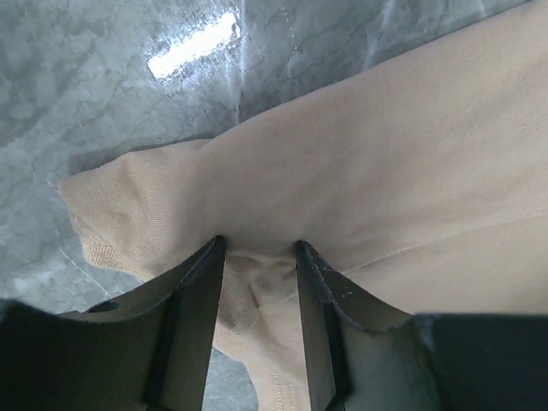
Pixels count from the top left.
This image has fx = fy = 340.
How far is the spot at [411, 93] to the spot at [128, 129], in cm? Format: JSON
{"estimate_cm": 11}
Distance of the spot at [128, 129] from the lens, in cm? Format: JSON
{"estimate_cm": 13}
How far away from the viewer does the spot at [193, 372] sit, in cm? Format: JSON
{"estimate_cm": 10}
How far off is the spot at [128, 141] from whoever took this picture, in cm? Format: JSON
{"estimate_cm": 13}
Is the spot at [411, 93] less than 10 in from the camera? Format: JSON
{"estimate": true}
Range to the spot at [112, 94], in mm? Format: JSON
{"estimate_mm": 122}
